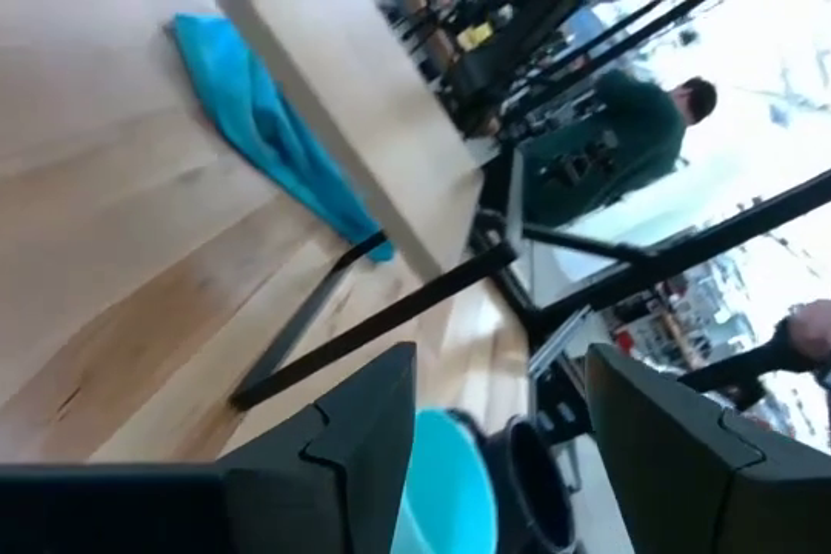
[request] Side offset from my fingertips to the blue cloth located at [251, 114]? Use a full sentence.
[reply] The side-to-side move that centers the gripper on the blue cloth located at [251, 114] is 18.8 cm left.
[request] Give me the depth of the blue cloth located at [251, 114]. Use a full sentence.
[reply] From the lens, the blue cloth located at [251, 114] is about 41.1 cm away.
